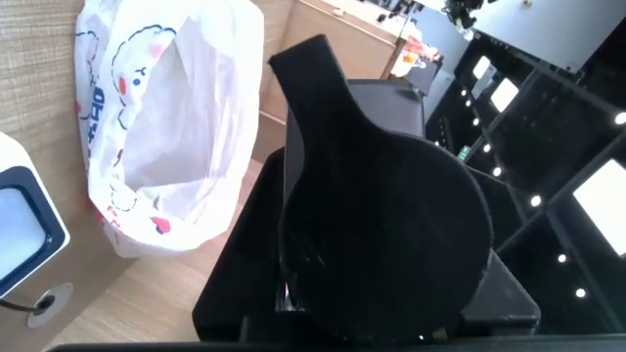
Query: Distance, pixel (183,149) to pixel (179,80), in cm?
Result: 10.8
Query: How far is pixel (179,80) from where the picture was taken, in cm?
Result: 41.6
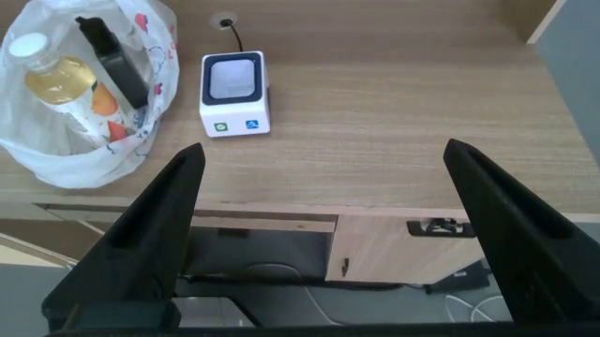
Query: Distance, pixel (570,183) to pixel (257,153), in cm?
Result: 43.7
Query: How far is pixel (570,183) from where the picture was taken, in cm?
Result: 41.9
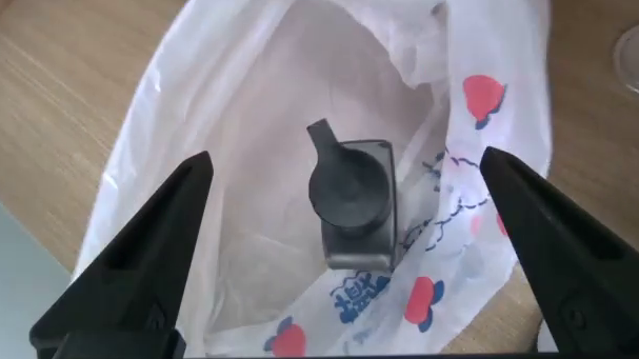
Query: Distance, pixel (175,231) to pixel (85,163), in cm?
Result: 27.6
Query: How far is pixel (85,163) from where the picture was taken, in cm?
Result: 30.5
